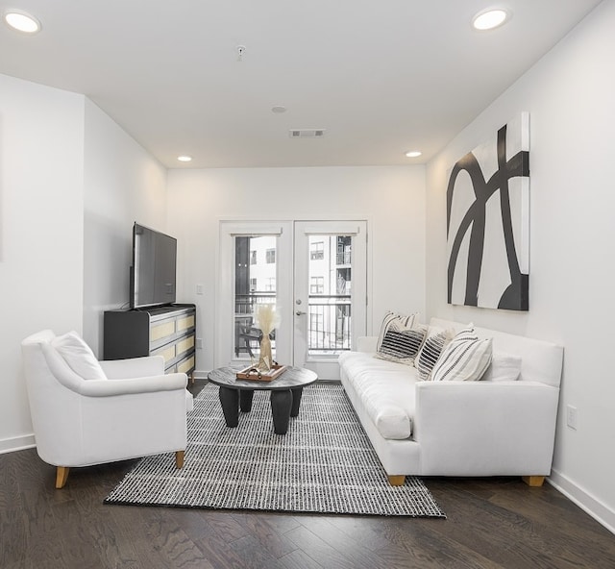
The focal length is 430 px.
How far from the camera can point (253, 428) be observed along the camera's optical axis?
332cm

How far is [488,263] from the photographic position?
3227 millimetres

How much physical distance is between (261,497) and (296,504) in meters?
0.20

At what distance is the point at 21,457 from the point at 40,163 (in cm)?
200

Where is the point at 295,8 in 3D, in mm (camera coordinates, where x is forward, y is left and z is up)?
(2189, 62, 1422)

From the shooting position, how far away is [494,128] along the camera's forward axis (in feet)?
10.7

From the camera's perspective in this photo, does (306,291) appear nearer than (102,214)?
No

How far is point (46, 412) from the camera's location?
7.49 feet

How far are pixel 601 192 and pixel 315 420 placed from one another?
254 cm

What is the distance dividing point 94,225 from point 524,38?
10.5 ft

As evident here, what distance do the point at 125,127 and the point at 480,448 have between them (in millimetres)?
3804

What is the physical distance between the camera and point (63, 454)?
229cm

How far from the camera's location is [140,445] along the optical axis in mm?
2420

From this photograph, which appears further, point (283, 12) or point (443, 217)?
point (443, 217)

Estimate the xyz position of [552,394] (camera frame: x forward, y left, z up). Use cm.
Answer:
(238, -137, -62)

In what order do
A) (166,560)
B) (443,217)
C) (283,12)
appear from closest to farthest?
(166,560), (283,12), (443,217)

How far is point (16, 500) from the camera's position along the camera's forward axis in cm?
221

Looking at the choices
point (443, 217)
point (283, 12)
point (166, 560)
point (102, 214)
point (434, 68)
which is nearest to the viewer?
point (166, 560)

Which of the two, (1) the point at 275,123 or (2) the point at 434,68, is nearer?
(2) the point at 434,68

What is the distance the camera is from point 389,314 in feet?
14.5

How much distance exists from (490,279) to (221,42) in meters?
2.43

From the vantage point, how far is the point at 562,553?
182 cm

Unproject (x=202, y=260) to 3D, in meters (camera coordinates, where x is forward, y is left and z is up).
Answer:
(5.14, 1.27, 0.28)
